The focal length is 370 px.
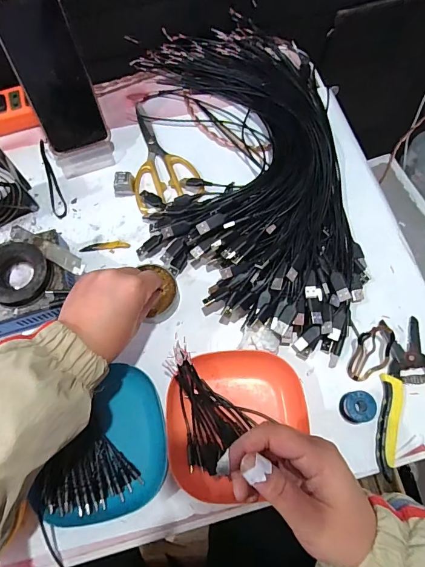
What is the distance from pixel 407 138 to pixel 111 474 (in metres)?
0.832

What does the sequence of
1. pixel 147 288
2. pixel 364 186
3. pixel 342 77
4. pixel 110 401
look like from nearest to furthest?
pixel 147 288 < pixel 110 401 < pixel 364 186 < pixel 342 77

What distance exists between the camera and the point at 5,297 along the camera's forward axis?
382mm

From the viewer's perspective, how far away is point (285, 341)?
0.415 m

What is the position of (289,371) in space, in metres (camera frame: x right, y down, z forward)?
(0.080, 0.091, 0.383)

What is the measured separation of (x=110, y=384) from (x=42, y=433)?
143 mm

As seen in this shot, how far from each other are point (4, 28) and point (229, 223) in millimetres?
321

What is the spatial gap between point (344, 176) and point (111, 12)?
381 mm

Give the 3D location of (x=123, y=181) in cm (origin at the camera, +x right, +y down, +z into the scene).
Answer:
(-11.3, -13.0, 46.9)

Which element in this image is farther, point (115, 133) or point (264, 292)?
point (115, 133)

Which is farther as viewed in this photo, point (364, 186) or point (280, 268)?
point (364, 186)

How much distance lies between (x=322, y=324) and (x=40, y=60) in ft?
1.428

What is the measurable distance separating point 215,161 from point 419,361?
0.349 m

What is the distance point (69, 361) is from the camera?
290 mm

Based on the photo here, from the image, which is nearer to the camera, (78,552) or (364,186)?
(78,552)

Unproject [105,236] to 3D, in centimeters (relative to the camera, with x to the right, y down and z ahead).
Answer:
(-13.6, -6.0, 46.7)

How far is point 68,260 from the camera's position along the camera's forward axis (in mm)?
408

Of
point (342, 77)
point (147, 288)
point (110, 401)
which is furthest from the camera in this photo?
point (342, 77)

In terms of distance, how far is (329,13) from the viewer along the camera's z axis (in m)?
0.538

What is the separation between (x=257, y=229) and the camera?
421 mm

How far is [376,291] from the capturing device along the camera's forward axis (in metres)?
0.431

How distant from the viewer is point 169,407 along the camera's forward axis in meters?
0.374

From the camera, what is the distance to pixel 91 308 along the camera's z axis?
1.026ft
